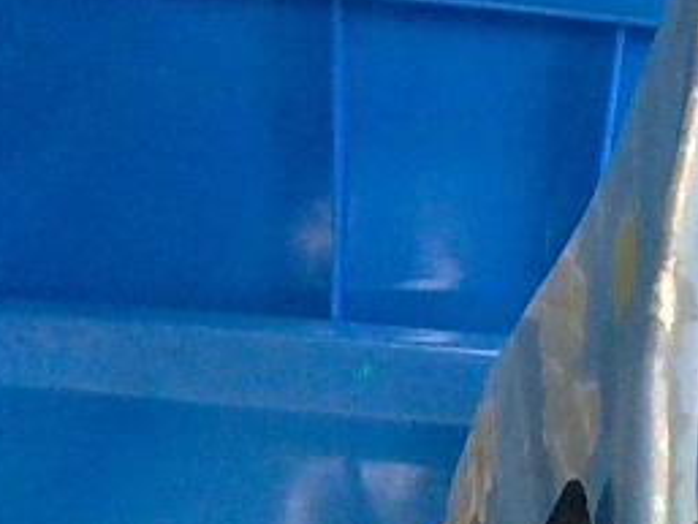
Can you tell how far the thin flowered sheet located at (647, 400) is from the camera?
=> 87 millimeters
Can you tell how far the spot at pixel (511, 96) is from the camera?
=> 387 millimeters
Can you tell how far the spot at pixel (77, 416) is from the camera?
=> 437 millimeters
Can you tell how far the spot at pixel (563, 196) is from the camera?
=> 402 millimeters
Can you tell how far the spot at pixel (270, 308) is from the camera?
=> 444 millimeters
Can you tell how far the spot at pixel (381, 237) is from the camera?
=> 421 millimeters
